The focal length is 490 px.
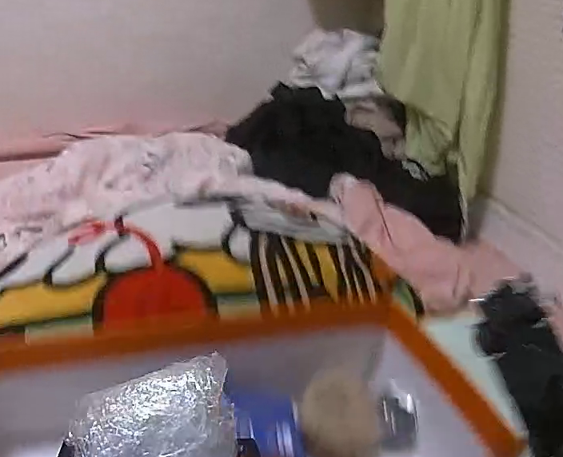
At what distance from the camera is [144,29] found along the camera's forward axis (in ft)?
4.154

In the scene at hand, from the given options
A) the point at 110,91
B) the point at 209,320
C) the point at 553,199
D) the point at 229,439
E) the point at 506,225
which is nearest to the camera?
the point at 229,439

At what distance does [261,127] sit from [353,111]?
28.8 centimetres

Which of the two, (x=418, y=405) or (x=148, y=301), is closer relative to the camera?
(x=418, y=405)

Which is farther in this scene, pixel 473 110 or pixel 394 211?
pixel 473 110

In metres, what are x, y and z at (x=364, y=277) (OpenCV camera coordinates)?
(0.068, 0.038, 0.396)

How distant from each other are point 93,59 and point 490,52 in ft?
3.329

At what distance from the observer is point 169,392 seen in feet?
0.353

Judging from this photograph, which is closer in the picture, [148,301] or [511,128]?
[148,301]

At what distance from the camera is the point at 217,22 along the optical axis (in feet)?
4.409

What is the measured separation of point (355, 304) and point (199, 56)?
1.238 m

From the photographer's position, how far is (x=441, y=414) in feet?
0.797

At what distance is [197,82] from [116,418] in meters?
1.386

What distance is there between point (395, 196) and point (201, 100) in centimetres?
65.3

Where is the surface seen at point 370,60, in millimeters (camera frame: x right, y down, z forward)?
(280, -496, 1384)

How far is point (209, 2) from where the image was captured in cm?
131.2

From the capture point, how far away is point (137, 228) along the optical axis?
358mm

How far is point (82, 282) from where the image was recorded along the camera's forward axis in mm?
304

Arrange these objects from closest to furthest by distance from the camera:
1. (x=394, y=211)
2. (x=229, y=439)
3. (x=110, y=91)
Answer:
(x=229, y=439)
(x=394, y=211)
(x=110, y=91)

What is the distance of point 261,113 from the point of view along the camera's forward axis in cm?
130.0

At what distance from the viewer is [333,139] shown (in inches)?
49.51

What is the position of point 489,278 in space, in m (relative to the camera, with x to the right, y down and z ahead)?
(0.462, 0.087, 1.017)

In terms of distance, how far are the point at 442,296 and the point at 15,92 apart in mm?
1151
